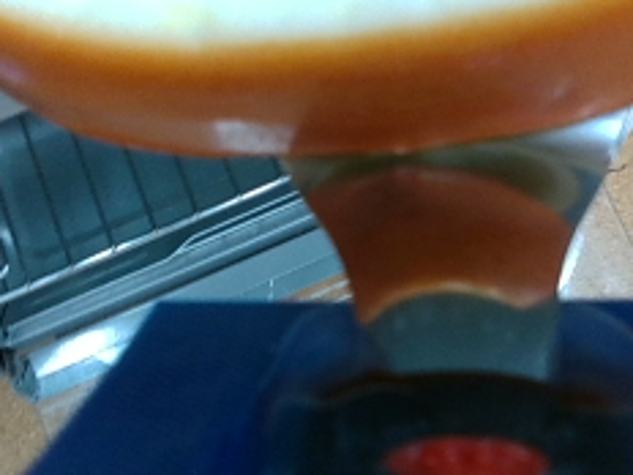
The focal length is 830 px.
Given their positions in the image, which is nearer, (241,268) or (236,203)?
(236,203)

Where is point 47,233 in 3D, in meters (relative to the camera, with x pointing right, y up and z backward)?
(-0.108, 0.002, -0.344)

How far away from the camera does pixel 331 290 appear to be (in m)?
0.392

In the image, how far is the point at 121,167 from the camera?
1.133 ft

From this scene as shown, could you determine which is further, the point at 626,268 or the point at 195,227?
the point at 626,268

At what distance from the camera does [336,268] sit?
39.0 cm

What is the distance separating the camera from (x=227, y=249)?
0.383 metres

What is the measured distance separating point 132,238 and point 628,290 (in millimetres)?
256

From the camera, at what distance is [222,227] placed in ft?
1.241

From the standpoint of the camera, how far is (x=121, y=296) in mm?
383

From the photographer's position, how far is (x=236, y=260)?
0.387 metres

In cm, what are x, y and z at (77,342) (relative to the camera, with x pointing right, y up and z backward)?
(-10.9, -4.8, -39.4)

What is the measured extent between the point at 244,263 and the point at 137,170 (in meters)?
0.072

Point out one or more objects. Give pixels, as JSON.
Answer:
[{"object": "slice", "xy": [356, 4]}]

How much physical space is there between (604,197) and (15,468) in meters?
0.346

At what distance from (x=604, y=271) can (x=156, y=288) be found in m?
0.229

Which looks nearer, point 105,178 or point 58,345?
point 105,178

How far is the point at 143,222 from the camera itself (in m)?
0.339
